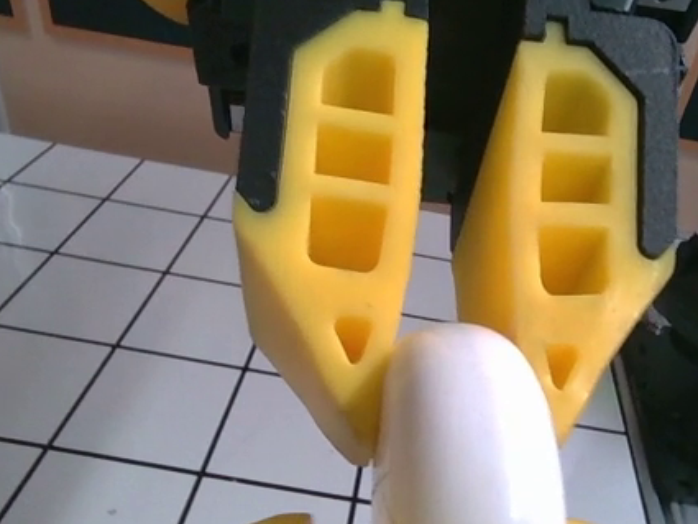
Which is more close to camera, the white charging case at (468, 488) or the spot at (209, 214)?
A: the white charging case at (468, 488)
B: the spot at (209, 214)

A: the white charging case at (468, 488)

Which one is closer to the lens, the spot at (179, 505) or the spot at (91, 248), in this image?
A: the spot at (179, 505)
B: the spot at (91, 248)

A: the spot at (179, 505)

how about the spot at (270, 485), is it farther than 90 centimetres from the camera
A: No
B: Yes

A: No

